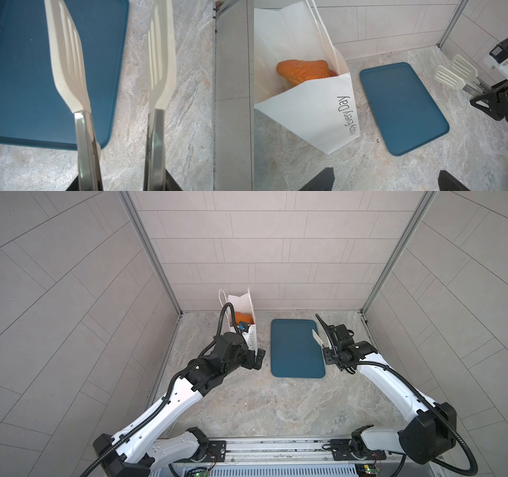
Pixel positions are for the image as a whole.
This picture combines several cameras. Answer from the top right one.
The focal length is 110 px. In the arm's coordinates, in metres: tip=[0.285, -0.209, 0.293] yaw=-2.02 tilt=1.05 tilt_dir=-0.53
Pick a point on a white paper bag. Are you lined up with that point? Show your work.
White paper bag: pixel (313, 108)
Going straight down, the gripper lands at: (370, 183)
Error right in the picture: about -0.103 m
Error up in the picture: about 0.087 m
Picture right, in the arm's axes = (cos(yaw), sin(yaw)) = (cos(-2.02), sin(-2.02)) = (-0.434, -0.901)
Picture up, in the arm's axes = (-sin(yaw), cos(yaw)) = (0.901, -0.434)
Move = error right * picture right + error up * picture up = -0.103 * (-0.434, -0.901) + 0.087 * (0.901, -0.434) = (0.123, 0.055) m
New position = tip + move = (0.285, -0.209) + (0.123, 0.055) = (0.408, -0.154) m
Distance to move = sqrt(0.123^2 + 0.055^2) = 0.135 m
Lined up (within 0.02 m)? 0.135 >= 0.02, so no
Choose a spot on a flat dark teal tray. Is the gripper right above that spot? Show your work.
Flat dark teal tray: pixel (402, 108)
Going straight down, the gripper lands at: (370, 183)
Error right in the picture: about 0.110 m
Error up in the picture: about 0.239 m
Picture right, in the arm's axes = (cos(yaw), sin(yaw)) = (cos(-2.02), sin(-2.02)) = (-0.434, -0.901)
Picture up, in the arm's axes = (-sin(yaw), cos(yaw)) = (0.901, -0.434)
Move = error right * picture right + error up * picture up = 0.110 * (-0.434, -0.901) + 0.239 * (0.901, -0.434) = (0.168, -0.203) m
New position = tip + move = (0.285, -0.209) + (0.168, -0.203) = (0.453, -0.412) m
Distance to move = sqrt(0.168^2 + (-0.203)^2) = 0.264 m
Lined up (within 0.02 m)? 0.264 >= 0.02, so no
